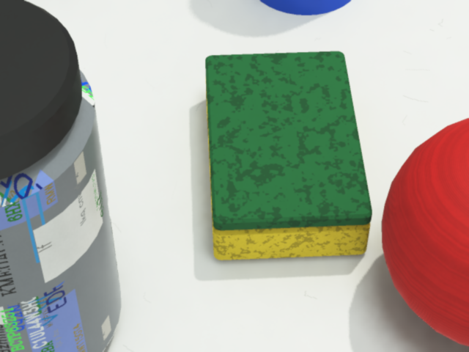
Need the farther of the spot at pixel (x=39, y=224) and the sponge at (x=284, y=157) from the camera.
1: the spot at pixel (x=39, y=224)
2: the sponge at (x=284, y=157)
2: the sponge at (x=284, y=157)
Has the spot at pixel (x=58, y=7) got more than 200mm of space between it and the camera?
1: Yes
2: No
1: Yes
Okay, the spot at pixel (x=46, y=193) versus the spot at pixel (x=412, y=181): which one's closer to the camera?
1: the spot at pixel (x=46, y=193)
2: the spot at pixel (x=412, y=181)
1: the spot at pixel (x=46, y=193)
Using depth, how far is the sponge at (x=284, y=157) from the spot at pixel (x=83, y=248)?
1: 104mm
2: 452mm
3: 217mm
1: 104mm
